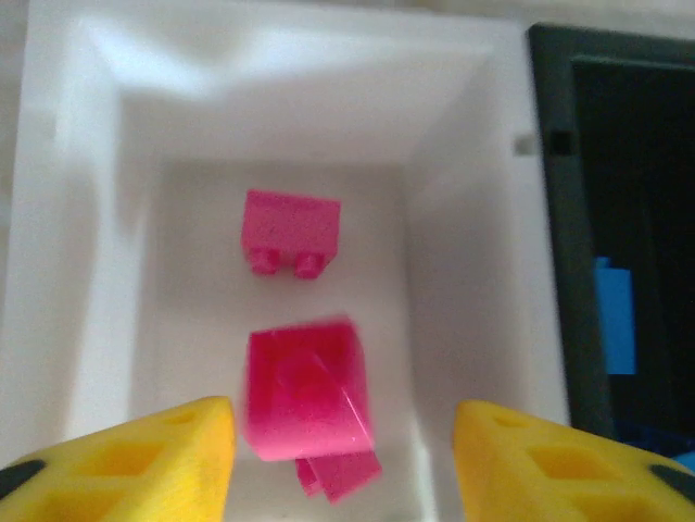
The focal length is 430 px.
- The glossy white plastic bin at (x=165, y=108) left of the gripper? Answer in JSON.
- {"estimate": true}
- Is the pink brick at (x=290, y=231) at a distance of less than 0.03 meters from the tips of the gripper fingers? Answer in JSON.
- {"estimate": false}
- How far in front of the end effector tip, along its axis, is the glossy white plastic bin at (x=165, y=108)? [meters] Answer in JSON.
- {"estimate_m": 0.071}
